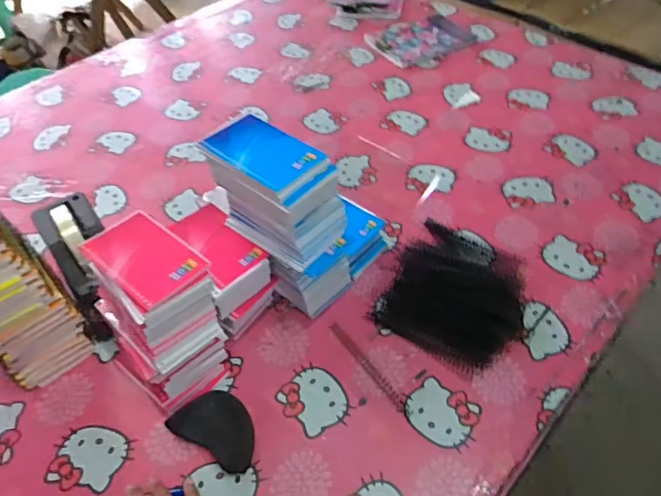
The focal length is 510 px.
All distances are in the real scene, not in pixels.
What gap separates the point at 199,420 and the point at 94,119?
71.7cm

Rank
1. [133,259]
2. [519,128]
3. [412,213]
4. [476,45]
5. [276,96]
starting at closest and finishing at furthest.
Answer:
[133,259]
[412,213]
[519,128]
[276,96]
[476,45]

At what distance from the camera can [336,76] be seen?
3.541 feet

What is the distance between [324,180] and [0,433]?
0.486 metres

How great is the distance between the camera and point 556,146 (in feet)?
2.941

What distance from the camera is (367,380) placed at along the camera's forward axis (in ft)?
2.052

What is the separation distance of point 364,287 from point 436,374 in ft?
0.515

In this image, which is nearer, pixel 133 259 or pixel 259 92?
pixel 133 259

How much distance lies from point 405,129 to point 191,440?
2.154 ft

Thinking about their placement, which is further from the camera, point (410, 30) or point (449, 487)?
point (410, 30)

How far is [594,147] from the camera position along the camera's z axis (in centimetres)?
89.0

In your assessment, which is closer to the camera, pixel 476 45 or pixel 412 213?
pixel 412 213

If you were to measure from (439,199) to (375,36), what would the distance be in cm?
53.1

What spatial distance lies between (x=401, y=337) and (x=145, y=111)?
71.2cm

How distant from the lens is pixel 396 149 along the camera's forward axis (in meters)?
0.913

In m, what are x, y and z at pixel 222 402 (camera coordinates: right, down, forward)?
(-0.125, 0.179, 0.585)

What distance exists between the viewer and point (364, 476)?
0.552m

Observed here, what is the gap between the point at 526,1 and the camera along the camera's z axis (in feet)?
6.614

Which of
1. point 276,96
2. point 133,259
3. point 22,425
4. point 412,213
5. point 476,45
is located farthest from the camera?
point 476,45

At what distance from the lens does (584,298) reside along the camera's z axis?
0.691 metres

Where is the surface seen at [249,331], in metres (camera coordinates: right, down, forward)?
(-0.108, 0.112, 0.675)

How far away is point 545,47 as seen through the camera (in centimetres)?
113.5

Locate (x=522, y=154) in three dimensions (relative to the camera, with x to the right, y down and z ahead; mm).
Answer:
(338, -165, 890)
